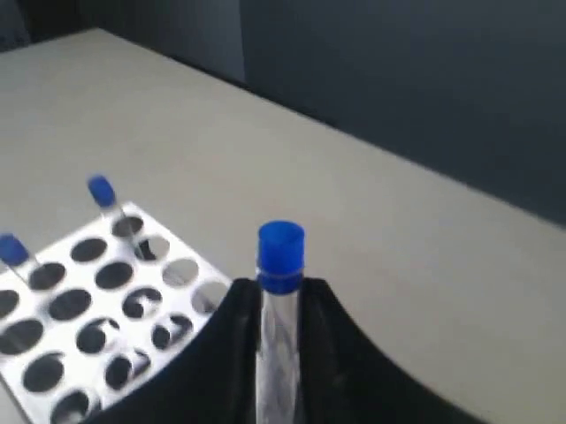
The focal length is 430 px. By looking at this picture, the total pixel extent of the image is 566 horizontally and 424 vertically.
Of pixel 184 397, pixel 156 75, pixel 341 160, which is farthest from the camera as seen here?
pixel 156 75

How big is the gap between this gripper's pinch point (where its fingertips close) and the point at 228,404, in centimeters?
5.7

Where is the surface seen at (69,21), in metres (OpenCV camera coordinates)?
(-0.786, -0.640, 1.629)

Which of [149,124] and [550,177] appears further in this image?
[550,177]

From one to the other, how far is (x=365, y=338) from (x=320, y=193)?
14.17 inches

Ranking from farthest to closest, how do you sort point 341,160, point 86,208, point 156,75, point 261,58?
point 261,58 → point 156,75 → point 341,160 → point 86,208

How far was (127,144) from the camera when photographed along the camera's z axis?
50.4 centimetres

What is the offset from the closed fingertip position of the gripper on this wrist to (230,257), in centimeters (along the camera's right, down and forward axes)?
(-4.4, 2.2, 25.4)

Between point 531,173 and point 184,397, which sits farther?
point 531,173

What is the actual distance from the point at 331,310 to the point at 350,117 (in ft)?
2.851

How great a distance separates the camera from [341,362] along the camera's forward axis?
7.6 cm

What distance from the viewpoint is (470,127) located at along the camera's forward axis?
732 mm

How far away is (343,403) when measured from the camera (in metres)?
0.064

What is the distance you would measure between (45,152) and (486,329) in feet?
1.536

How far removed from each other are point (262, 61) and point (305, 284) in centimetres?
101.9

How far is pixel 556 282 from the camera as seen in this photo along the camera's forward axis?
1.197 ft

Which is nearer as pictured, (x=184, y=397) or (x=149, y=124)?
(x=184, y=397)

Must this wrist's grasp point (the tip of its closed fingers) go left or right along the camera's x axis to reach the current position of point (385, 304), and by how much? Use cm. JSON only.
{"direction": "right", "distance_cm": 8.1}

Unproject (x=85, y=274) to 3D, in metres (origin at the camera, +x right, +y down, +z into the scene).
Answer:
(-0.109, 0.045, 0.244)

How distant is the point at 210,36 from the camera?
1179 millimetres

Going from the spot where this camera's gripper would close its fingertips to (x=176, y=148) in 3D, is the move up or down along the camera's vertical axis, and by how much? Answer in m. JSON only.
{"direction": "up", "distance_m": 0.084}

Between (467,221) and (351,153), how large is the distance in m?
0.147

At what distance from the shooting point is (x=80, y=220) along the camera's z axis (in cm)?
40.5

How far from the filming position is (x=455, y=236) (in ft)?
1.319

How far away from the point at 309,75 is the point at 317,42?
0.269 feet

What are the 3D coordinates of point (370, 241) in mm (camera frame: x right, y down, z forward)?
(80, 43, 393)

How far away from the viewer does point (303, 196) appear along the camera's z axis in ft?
1.439
